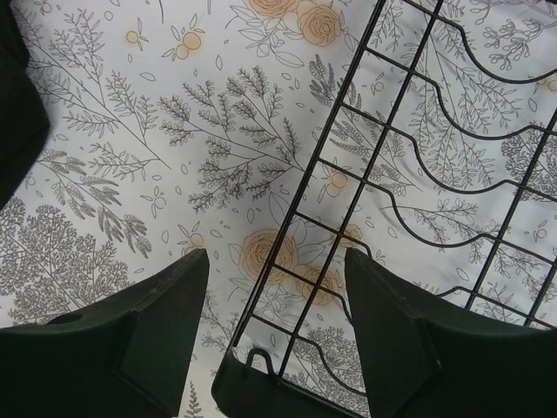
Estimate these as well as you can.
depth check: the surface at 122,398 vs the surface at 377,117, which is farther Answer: The surface at 377,117
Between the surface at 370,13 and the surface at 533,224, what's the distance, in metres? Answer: 0.178 meters
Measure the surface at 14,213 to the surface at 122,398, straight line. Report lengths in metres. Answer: 0.241 meters
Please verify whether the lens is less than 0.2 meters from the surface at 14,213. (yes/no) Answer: No
